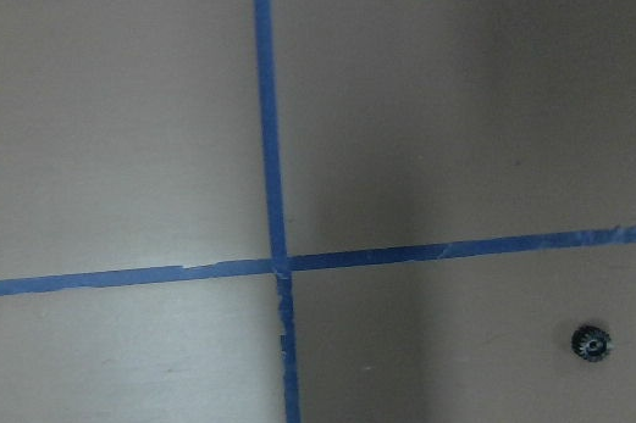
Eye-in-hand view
> depth of the small black toothed bearing gear located at (592, 345)
I need it in m.
0.343 metres
> Do you know how wide the small black toothed bearing gear located at (592, 345) is (m)?
0.023 metres
